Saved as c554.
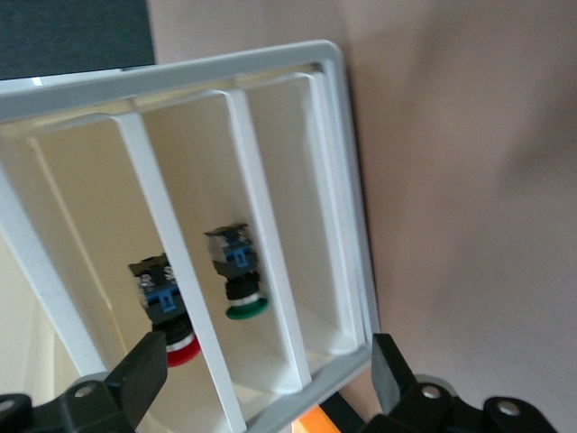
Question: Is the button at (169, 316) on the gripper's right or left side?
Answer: The lateral correction needed for the button at (169, 316) is to the left.

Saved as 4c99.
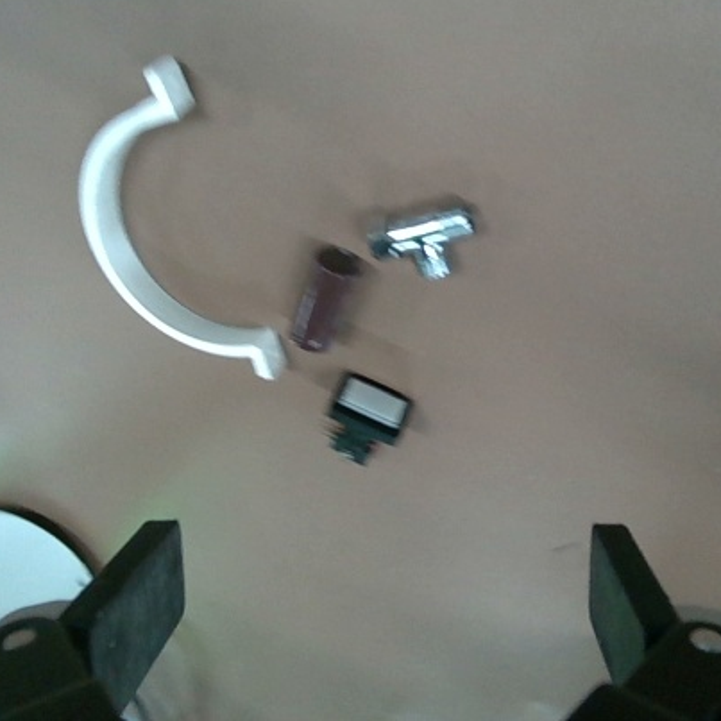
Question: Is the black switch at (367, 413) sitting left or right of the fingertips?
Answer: Compared with the jaws, the black switch at (367, 413) is off to the left.

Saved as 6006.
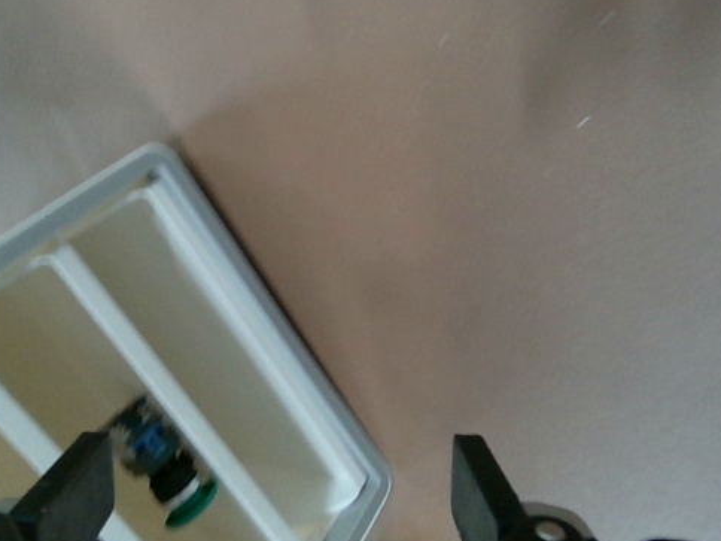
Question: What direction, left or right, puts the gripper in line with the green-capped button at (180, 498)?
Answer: Aligning the TCP with the green-capped button at (180, 498) requires a shift to the left.

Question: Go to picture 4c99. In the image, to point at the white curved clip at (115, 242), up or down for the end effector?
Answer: As shown by the wrist cam, the gripper reaches the white curved clip at (115, 242) in aim by moving up.

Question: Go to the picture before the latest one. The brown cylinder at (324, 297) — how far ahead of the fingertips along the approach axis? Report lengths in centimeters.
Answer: The fingertips would draw even with the brown cylinder at (324, 297) after a forward move of 25.0 cm.

